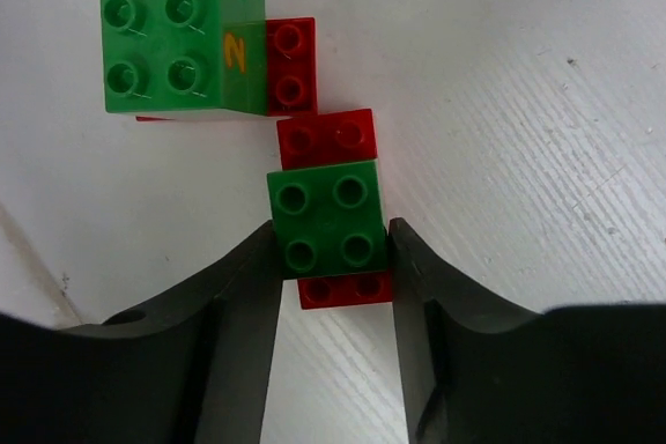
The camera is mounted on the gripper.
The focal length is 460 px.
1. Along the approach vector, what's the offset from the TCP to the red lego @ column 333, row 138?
1.8 centimeters.
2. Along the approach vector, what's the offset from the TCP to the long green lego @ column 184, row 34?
1.6 centimeters.
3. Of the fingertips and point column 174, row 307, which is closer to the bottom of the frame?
Point column 174, row 307.
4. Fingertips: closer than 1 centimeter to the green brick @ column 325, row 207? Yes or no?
No.
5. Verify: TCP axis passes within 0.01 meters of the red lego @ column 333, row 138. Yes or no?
No.
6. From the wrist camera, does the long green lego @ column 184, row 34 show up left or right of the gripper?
Left.
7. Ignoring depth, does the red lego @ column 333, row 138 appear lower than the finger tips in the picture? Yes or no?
No.
